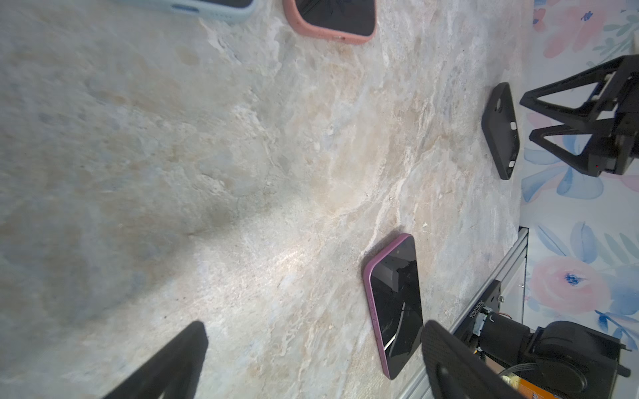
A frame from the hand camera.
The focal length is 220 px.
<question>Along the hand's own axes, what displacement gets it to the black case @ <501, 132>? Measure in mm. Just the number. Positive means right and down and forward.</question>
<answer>300, -26, 295</answer>
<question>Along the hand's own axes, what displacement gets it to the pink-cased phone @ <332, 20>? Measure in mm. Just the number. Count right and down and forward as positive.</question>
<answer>15, -123, 117</answer>
